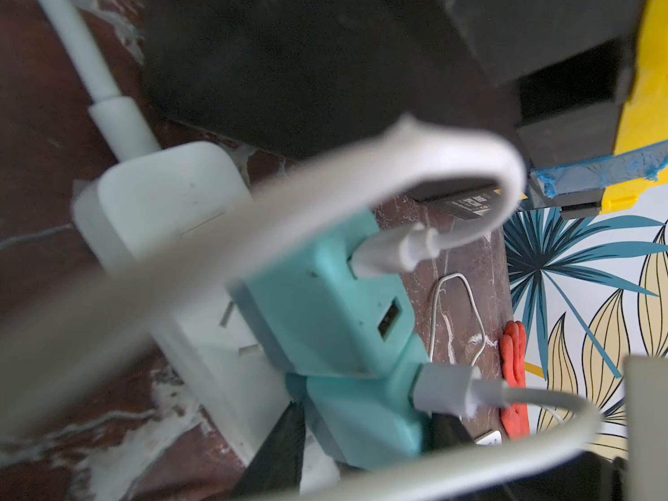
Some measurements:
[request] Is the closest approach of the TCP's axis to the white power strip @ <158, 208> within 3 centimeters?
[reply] no
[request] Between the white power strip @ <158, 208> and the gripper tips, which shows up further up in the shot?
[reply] the white power strip @ <158, 208>
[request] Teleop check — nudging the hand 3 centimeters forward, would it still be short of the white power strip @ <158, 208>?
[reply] no
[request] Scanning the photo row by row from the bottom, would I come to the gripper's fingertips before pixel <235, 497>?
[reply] no
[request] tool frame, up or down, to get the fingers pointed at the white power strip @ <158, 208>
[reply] up
